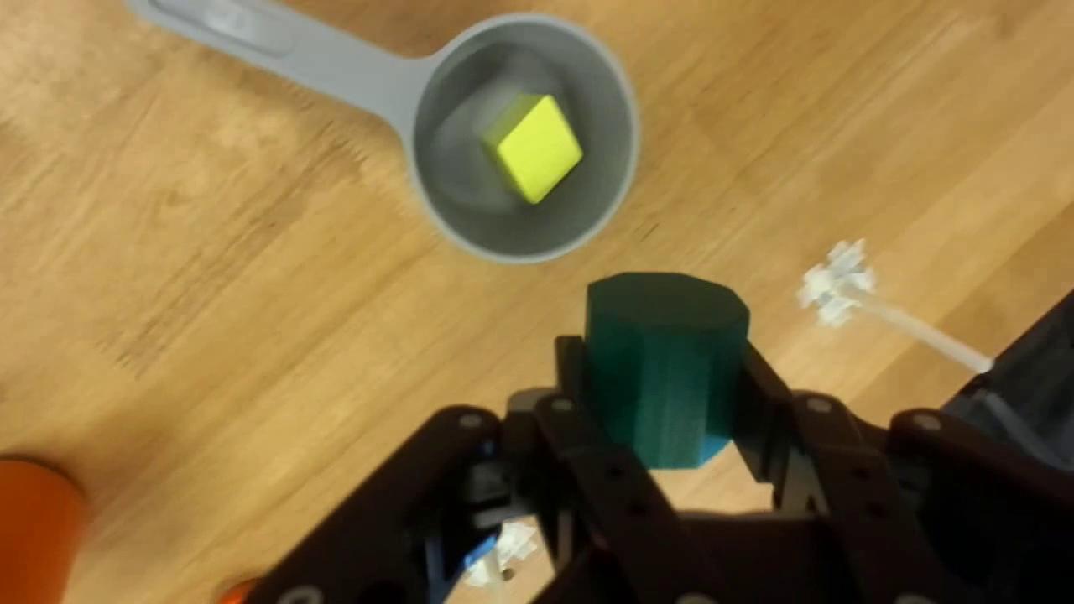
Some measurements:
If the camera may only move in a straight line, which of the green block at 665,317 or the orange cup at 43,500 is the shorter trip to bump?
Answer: The green block.
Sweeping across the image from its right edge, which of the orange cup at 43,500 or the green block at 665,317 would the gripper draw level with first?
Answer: The green block.
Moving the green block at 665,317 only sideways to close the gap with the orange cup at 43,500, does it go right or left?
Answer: Left.
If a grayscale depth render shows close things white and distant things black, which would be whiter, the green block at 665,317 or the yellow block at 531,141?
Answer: The green block.
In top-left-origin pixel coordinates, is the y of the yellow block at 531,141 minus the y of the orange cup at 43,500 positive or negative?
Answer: Negative.
